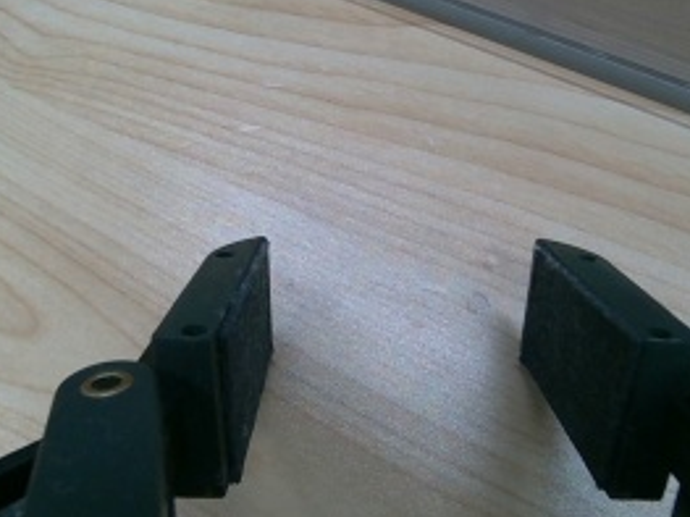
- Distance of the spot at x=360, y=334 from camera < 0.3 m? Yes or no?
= yes
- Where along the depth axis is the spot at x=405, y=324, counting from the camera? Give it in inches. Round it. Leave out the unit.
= 4
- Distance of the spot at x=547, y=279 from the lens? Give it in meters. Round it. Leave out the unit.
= 0.09
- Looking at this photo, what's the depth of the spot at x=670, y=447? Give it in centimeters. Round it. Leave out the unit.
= 7
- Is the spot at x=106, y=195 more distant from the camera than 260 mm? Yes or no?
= no
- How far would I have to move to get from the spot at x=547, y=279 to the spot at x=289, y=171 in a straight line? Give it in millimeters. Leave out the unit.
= 65
